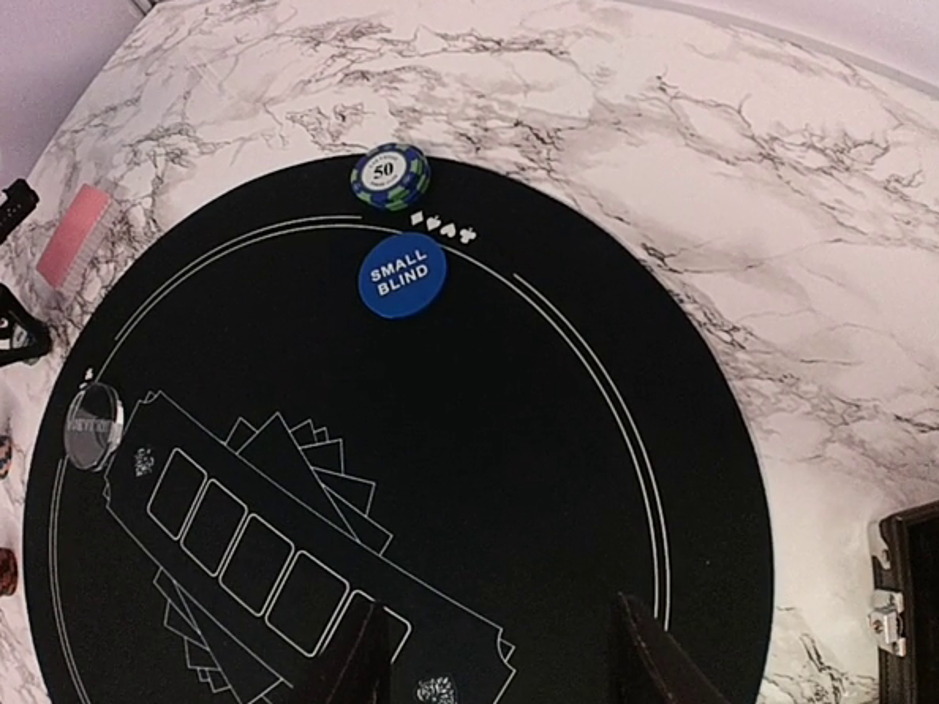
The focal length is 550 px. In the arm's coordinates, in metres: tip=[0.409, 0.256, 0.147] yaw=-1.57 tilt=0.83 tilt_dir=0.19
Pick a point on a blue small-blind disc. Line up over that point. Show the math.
Blue small-blind disc: pixel (402, 276)
Where the gripper would land: (563, 580)
Gap right in the picture ≈ -0.074 m
Gap up in the picture ≈ 0.150 m
Picture right, in the arm's axes = (cos(yaw), sin(yaw)) = (cos(-1.57), sin(-1.57)) = (0.001, -1.000)
Picture up, in the arm's axes = (-sin(yaw), cos(yaw)) = (1.000, 0.001)
Move = gap right · picture right + gap up · picture up = -0.074 · (0.001, -1.000) + 0.150 · (1.000, 0.001) = (0.150, 0.074) m
New position = tip + move = (0.409, 0.256) + (0.150, 0.074) = (0.559, 0.330) m
Length of the move = √(0.150² + 0.074²) = 0.167 m
Lined up before the move (within 0.02 m)? 0.167 ≥ 0.02, so no
